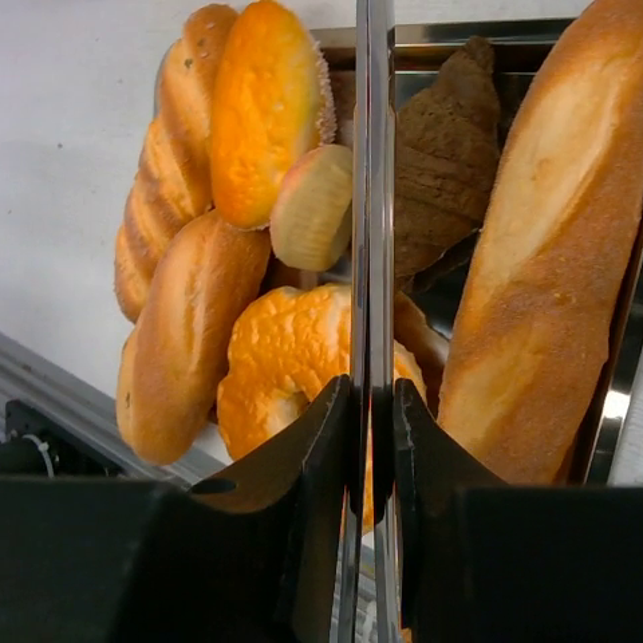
If the arm was aimed at the doughnut @ (288, 369) but stopped at the dark pastry @ (442, 154), on which side of its target did it miss, right or left? Answer: Right.
If a text caption were centered exactly between the doughnut @ (288, 369) and the dark pastry @ (442, 154), on which side of the caption would the doughnut @ (288, 369) be: right or left? Answer: Left.
